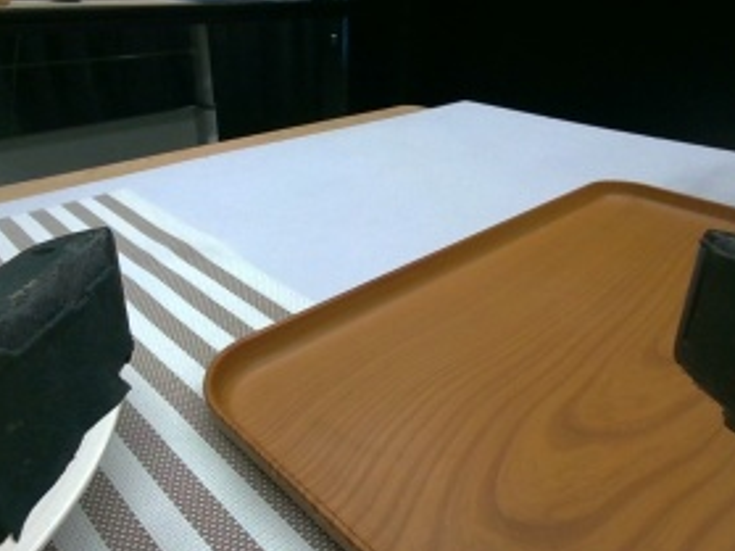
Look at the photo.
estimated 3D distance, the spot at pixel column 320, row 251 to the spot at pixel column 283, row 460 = 17.8 cm
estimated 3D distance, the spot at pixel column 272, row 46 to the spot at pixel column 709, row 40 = 147.1 cm
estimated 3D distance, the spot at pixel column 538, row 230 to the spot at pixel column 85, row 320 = 35.3 cm
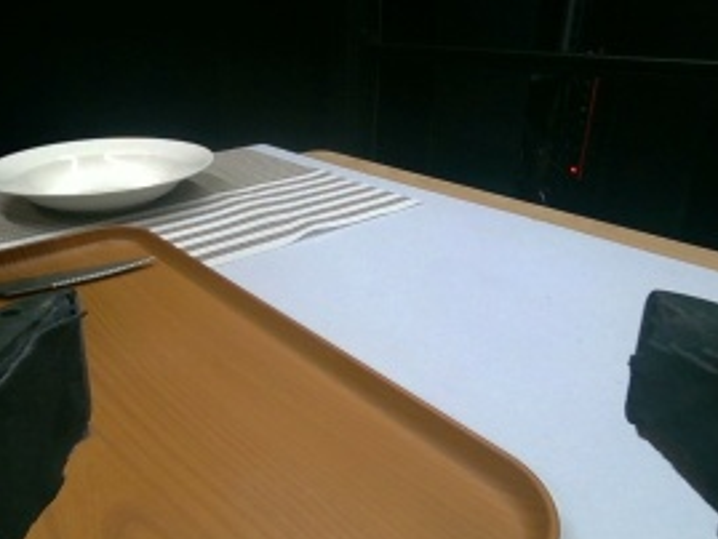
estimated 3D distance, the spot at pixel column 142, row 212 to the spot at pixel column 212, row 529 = 37.1 cm
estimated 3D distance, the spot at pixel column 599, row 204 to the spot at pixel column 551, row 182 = 15.4 cm
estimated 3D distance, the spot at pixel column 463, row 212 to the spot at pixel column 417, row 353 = 26.4 cm
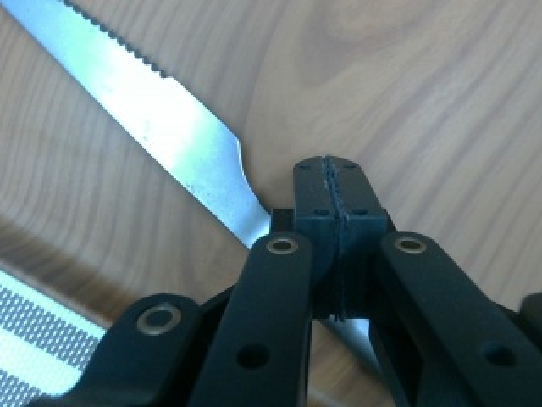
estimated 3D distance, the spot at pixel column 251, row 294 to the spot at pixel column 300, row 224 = 2.1 cm
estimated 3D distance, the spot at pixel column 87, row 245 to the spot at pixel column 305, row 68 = 8.4 cm
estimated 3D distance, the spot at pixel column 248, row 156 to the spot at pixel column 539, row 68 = 9.2 cm
